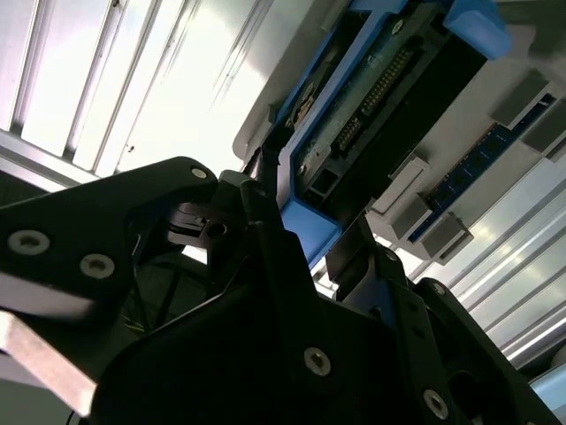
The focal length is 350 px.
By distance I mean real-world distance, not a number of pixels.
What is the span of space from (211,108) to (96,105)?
0.281 feet

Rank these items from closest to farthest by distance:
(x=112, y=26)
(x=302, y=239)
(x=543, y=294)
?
(x=302, y=239)
(x=112, y=26)
(x=543, y=294)

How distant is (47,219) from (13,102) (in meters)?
0.257

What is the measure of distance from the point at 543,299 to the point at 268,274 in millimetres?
398

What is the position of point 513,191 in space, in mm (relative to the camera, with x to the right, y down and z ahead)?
(196, -16, 294)

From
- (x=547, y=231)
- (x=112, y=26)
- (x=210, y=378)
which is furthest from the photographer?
(x=547, y=231)

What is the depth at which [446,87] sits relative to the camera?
101 millimetres

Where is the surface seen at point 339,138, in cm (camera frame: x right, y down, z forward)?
(1.9, -2.4, 11.6)

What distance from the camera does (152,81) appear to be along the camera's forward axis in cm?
25.0

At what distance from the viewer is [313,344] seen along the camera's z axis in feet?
0.217

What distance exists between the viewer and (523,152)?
269 mm

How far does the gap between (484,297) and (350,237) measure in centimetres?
29.7

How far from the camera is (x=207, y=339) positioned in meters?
0.066

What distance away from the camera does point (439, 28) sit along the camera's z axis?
0.319 ft

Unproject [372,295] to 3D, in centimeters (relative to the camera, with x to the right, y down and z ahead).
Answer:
(2.7, 2.5, 10.3)

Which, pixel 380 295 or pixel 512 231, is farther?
pixel 512 231

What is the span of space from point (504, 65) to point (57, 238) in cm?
27.8

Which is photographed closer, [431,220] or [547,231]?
[431,220]

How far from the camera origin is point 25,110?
26.0 cm

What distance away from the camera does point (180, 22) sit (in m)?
0.231

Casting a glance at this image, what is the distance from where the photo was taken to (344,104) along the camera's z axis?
123 millimetres

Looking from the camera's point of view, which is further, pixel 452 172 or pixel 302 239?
pixel 452 172
